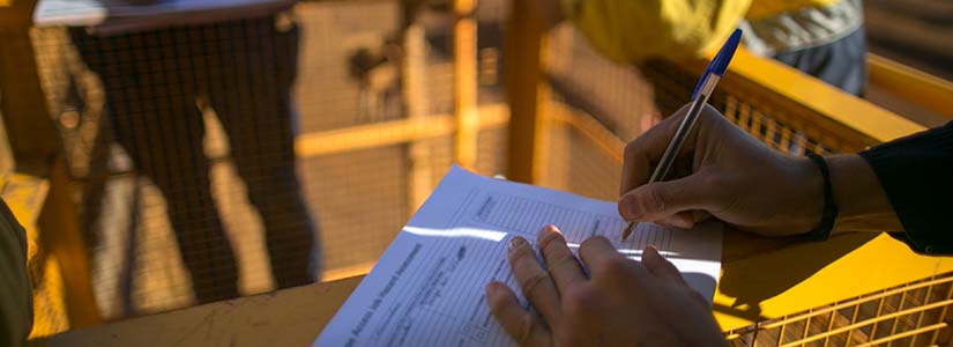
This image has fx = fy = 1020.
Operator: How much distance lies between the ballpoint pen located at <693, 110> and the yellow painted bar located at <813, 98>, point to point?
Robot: 11.6 in
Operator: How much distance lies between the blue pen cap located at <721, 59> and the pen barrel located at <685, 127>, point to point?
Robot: 1.9 in
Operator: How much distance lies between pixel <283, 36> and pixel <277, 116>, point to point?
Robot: 4.0 in
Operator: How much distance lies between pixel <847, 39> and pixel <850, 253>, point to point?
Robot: 20.3 in
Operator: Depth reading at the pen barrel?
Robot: 24.9 in
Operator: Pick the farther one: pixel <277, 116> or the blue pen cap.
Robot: Pixel <277, 116>
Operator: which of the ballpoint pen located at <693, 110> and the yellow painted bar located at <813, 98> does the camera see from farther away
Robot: The yellow painted bar
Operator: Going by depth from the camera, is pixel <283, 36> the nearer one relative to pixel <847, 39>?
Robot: No
